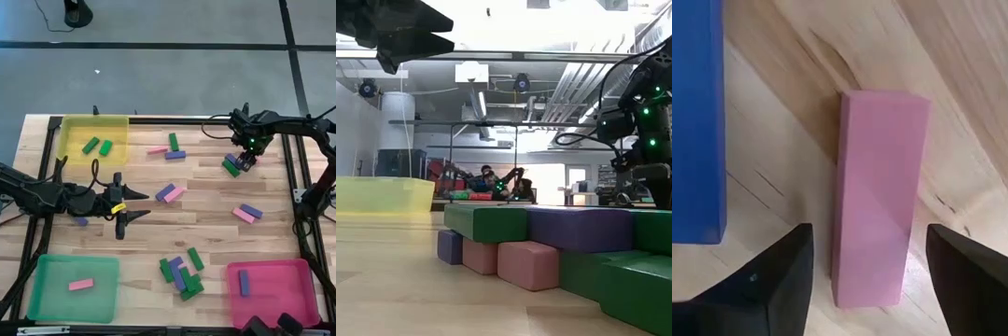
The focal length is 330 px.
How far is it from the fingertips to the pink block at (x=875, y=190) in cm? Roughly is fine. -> 2
